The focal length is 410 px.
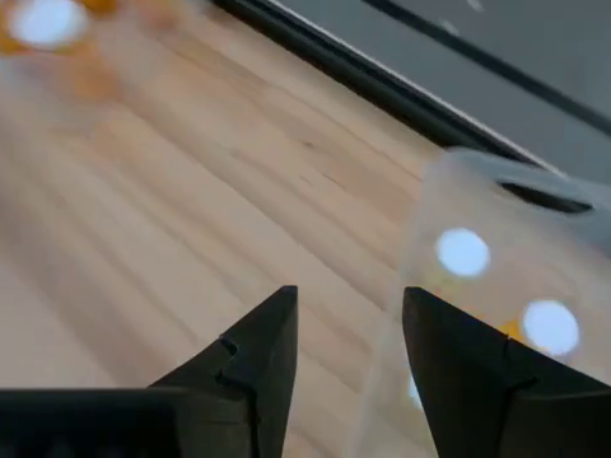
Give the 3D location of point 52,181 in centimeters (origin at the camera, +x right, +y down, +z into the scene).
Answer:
(-19.4, -3.7, 32.0)

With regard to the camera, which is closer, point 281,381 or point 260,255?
point 281,381

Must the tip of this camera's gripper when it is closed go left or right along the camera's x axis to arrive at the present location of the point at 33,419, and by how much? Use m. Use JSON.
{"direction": "left", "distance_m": 0.036}

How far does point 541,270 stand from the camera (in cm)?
27.7

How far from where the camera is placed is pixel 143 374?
10.20 inches

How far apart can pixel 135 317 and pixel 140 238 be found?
57mm

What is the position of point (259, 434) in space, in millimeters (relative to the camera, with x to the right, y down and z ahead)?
(-7, 31, 62)

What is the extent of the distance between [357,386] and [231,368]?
0.207 m

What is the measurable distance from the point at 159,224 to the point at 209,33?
19.3cm

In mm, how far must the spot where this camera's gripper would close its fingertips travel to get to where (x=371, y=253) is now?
181

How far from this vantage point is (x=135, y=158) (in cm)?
32.6

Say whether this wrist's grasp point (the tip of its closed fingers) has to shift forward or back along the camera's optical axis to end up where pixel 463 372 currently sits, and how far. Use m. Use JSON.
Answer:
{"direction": "back", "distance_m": 0.037}

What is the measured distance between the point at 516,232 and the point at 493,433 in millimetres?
258

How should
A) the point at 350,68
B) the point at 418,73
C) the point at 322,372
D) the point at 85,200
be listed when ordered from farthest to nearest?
the point at 418,73 → the point at 350,68 → the point at 85,200 → the point at 322,372

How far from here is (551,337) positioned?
0.640ft

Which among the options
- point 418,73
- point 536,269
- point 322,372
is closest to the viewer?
point 322,372

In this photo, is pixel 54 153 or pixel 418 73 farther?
pixel 418 73

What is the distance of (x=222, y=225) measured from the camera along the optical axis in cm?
30.0

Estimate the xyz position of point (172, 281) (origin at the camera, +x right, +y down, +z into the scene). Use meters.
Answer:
(-0.091, 0.036, 0.283)

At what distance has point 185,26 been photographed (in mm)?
380

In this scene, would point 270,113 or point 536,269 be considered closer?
point 536,269

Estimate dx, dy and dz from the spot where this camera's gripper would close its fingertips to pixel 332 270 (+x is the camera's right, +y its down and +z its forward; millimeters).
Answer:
(5, 9, 174)

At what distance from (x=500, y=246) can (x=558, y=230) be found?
4.5 cm

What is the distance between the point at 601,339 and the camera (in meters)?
0.257

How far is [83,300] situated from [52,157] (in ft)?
0.415

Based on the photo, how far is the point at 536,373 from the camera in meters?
0.061

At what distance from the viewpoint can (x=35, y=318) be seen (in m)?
0.276
